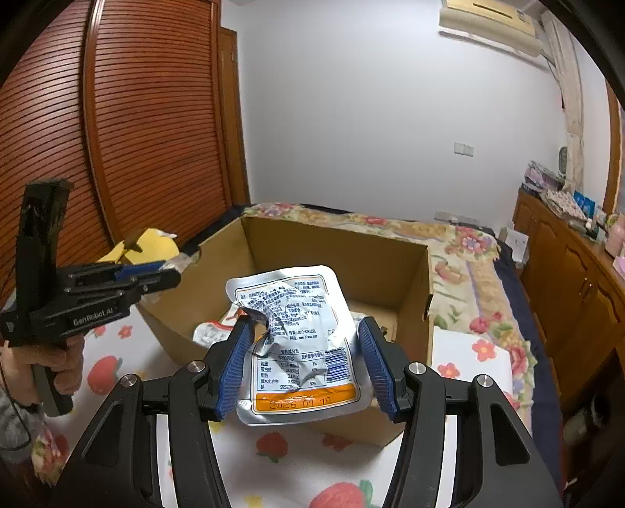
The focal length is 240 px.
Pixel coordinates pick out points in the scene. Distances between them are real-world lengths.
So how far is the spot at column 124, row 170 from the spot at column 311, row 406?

0.944 m

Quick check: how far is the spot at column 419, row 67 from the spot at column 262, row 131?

1.495 m

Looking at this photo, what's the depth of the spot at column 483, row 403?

0.049 m

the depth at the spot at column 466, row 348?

0.283 m

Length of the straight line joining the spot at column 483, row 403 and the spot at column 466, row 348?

0.311 m

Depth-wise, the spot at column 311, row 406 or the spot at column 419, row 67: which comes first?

The spot at column 311, row 406

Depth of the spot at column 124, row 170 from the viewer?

0.641 m

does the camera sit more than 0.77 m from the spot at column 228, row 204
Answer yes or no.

Yes

